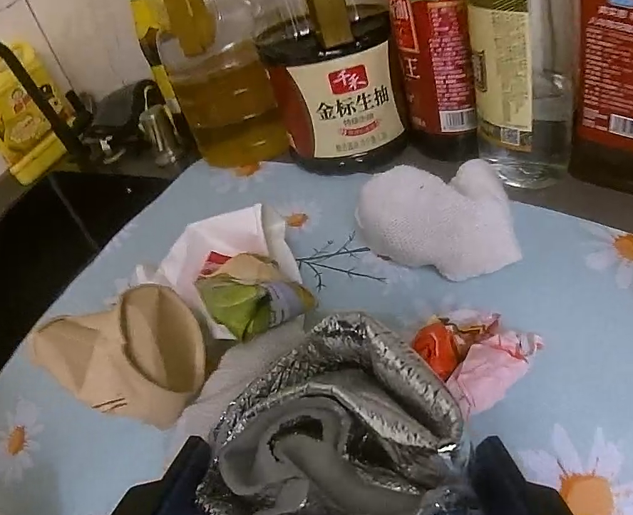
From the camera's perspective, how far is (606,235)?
0.23 meters

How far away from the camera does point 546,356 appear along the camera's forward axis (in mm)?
183

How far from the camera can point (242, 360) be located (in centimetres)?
16.8

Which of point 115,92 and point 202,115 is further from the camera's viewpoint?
point 115,92

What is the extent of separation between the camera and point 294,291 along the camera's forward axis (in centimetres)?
18.7

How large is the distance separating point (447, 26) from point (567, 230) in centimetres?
14.8

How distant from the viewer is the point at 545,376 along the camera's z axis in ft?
0.58

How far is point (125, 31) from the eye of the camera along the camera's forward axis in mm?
515

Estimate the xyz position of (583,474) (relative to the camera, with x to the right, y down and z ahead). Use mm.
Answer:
(110, 85, 138)

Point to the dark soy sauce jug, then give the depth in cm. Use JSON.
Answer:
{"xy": [337, 98], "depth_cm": 29.0}

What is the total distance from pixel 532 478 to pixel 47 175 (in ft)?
2.54

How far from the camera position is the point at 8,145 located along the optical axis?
589 millimetres

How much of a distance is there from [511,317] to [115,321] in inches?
7.17

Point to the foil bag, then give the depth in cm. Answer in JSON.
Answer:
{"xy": [337, 433], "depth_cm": 8.2}

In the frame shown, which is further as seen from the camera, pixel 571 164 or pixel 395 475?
pixel 571 164

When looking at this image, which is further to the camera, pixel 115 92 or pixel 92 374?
pixel 115 92

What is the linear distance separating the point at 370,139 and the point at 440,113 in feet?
0.18

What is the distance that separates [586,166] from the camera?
0.836ft

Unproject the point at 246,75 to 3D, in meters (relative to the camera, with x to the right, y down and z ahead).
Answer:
(-0.058, -0.153, 0.342)
